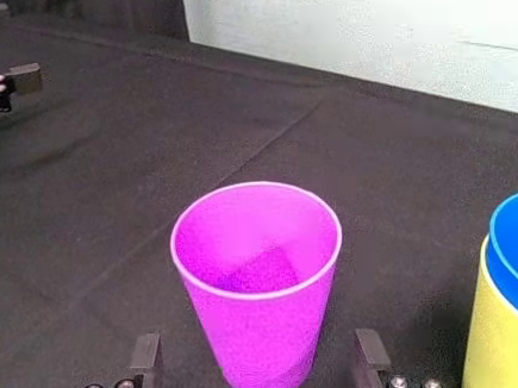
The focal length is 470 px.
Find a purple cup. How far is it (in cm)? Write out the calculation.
Pixel: (255, 245)
Edges: (223, 374), (270, 182)
Apparent size = √((270 - 223)² + (374 - 182)²) = 198 px
Actual size ≈ 8.7 cm
Depth = focal length × actual size / apparent size = 470 × 8.7 / 198 = 20.7 cm
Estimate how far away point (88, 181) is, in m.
0.362
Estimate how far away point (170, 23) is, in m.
0.803
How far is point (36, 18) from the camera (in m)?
0.734
